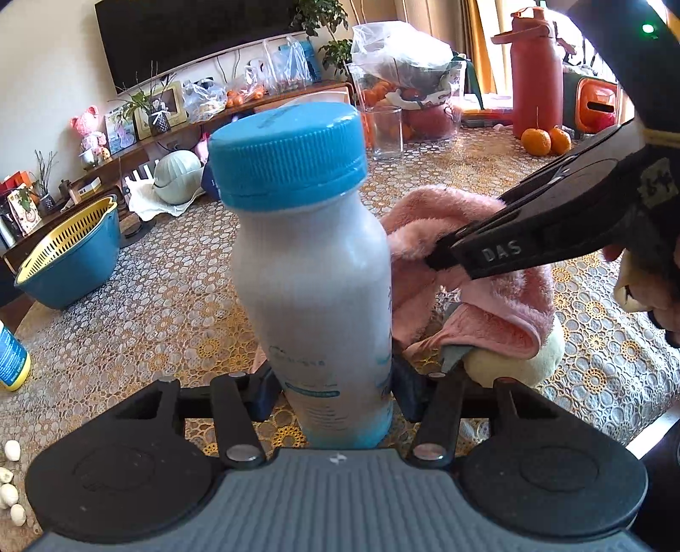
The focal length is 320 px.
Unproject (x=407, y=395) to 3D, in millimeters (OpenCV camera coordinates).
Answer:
(23, 37, 98)

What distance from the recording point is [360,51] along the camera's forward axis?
417 mm

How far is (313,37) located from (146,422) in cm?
196.6

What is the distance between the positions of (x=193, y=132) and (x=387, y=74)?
61.74 inches

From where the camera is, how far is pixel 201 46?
129.4 cm

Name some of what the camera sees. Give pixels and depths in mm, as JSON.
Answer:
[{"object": "white plastic bottle", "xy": [315, 289], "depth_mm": 74}, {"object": "ribbed blue cap", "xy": [287, 155], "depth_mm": 57}]

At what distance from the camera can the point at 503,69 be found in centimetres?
118.9

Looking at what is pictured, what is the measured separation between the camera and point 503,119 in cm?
53.0

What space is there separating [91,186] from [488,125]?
191.9 cm

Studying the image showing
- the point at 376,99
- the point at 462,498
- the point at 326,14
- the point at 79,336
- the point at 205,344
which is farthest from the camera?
the point at 326,14

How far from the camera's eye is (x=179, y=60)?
130.0 cm

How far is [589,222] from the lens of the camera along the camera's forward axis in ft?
0.24

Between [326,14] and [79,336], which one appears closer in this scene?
[79,336]

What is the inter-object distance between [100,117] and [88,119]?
8.5cm

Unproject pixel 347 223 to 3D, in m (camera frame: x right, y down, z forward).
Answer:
(0.003, -0.014, 0.075)

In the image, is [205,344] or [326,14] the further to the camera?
[326,14]

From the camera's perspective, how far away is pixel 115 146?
57.71 inches

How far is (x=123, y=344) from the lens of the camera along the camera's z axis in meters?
0.25
